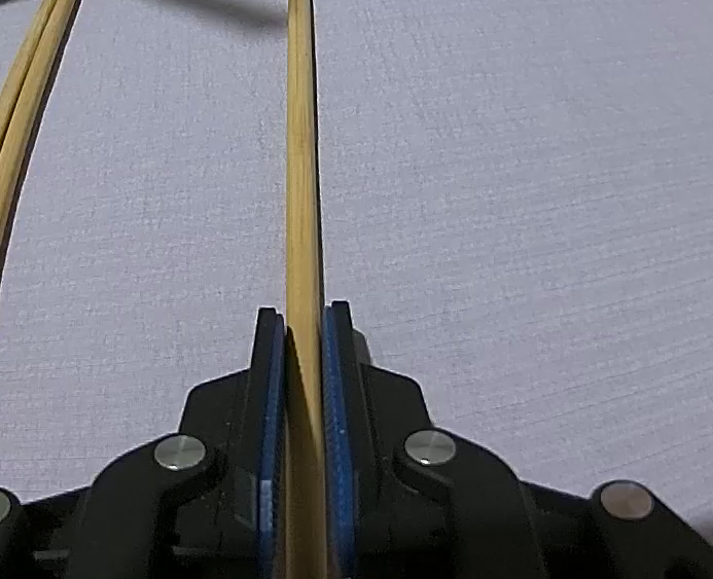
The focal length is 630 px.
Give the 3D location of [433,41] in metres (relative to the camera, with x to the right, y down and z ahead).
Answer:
(0.025, -0.077, 0.188)

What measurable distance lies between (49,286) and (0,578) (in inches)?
3.97

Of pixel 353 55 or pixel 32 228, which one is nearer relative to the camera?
pixel 32 228

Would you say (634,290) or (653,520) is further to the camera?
(634,290)

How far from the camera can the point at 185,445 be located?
0.082 metres

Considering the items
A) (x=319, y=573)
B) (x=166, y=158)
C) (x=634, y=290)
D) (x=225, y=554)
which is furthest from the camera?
(x=166, y=158)

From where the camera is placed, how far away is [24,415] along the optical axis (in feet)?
0.423

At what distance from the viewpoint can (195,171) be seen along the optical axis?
6.40 inches

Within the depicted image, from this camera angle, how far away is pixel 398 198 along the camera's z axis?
158 millimetres

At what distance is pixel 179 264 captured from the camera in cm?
14.9

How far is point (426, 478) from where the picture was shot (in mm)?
80

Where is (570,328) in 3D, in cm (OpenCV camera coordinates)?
(4.9, 1.0, 14.0)

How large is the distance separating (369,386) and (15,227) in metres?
0.113

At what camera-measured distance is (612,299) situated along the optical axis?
14.3 centimetres

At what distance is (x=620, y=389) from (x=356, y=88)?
110mm

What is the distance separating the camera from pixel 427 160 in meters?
0.164

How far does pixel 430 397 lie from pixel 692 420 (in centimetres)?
6.1

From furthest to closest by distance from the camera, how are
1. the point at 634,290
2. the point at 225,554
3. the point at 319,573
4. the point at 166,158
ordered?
the point at 166,158, the point at 634,290, the point at 319,573, the point at 225,554

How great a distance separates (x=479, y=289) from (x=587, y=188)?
1.71 inches

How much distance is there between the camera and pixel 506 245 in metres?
0.151

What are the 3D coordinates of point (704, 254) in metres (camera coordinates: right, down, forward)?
(0.091, -0.005, 0.148)

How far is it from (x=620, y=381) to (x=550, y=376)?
0.017m

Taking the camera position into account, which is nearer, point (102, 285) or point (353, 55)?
point (102, 285)
